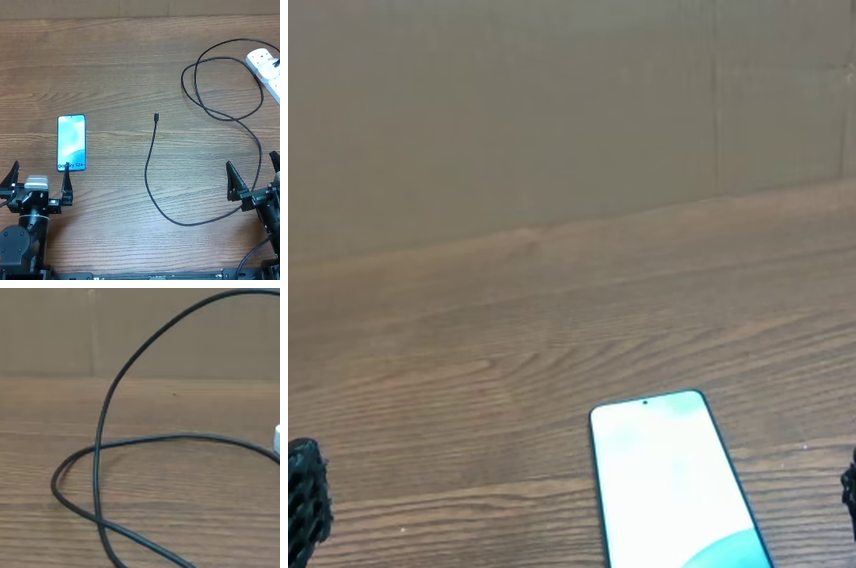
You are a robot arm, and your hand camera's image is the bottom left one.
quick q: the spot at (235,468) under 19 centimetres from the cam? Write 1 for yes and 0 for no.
0

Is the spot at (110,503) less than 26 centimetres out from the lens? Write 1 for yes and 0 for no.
0

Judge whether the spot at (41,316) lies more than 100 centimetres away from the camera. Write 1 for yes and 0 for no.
0

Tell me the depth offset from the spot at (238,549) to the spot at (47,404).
roughly 21.5 centimetres

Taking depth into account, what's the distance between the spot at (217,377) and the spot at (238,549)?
roughly 30.5 centimetres

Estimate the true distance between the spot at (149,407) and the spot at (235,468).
roughly 14.6 centimetres

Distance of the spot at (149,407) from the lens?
roughly 56.8 centimetres

